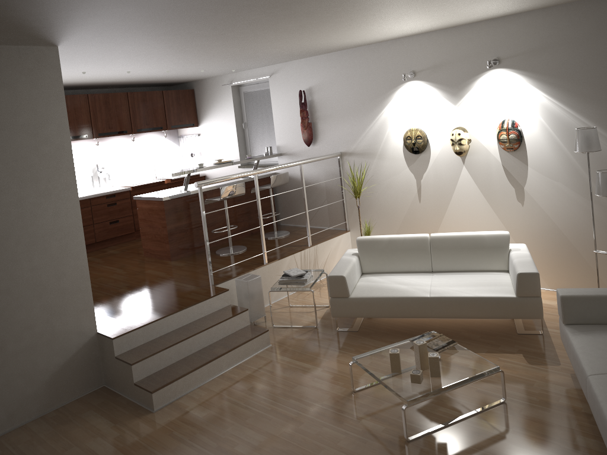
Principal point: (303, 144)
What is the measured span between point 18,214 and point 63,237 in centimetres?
39

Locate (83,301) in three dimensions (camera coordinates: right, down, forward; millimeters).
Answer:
(-1781, 1277, 4210)

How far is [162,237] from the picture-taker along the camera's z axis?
638 centimetres

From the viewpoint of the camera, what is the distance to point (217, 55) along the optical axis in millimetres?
5804

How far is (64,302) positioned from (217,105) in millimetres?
4707

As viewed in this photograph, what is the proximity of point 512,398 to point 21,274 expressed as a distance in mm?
3603

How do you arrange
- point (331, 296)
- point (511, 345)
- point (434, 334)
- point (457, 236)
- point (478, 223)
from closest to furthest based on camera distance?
point (434, 334) < point (511, 345) < point (331, 296) < point (457, 236) < point (478, 223)

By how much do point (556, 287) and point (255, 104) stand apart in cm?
477

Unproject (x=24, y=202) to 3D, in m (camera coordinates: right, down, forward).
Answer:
(-2.10, 0.44, 3.91)

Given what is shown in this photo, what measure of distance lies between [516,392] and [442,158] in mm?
2788

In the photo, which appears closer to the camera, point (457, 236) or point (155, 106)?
point (457, 236)

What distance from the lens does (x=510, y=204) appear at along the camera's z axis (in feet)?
17.8

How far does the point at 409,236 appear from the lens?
202 inches

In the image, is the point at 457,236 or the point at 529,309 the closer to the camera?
the point at 529,309

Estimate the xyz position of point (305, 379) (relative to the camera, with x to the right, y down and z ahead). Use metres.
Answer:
(0.02, 1.82, 4.03)

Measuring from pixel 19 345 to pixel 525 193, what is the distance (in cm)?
471

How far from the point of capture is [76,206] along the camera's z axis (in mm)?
4197

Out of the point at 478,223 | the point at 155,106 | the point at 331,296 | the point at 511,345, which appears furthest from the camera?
the point at 155,106

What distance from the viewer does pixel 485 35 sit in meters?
5.39

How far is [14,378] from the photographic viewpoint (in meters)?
3.81

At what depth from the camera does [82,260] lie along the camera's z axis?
4213mm

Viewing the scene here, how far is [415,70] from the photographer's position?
5.96 meters

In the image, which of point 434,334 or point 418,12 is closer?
point 434,334
